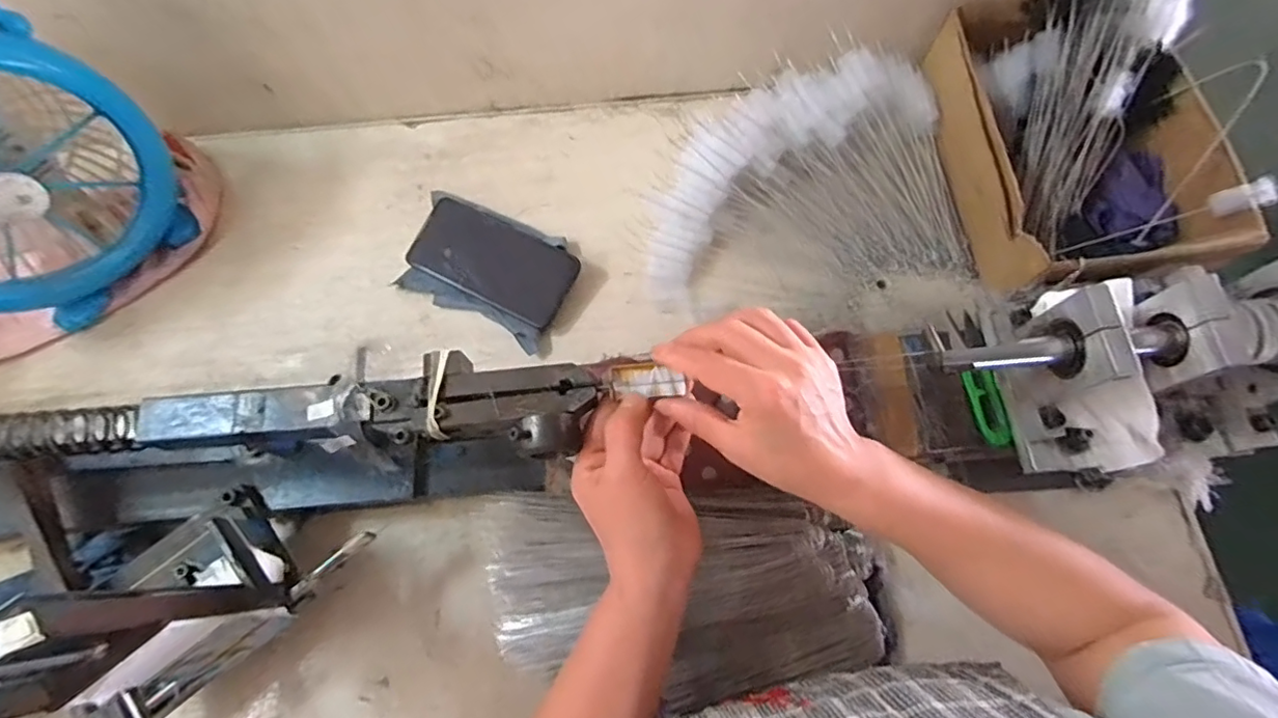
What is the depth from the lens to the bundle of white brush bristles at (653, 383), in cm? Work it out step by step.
Opposite edges: (609, 380), (687, 380)
Real size across the line of sight: about 5.1 cm
Size in pixels = 687 - 609 = 78 px
Focal length: about 590 px
Depth = focal length * real size / size in pixels = 590 * 5.1 / 78 = 38.6 cm
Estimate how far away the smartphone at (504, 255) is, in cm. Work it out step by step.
Opposite edges: (423, 224), (566, 296)
Real size across the line of sight: about 15.4 cm
Size in pixels = sqrt((566 - 423)^2 + (296 - 224)^2) = 160 px
Depth = focal length * real size / size in pixels = 590 * 15.4 / 160 = 56.8 cm
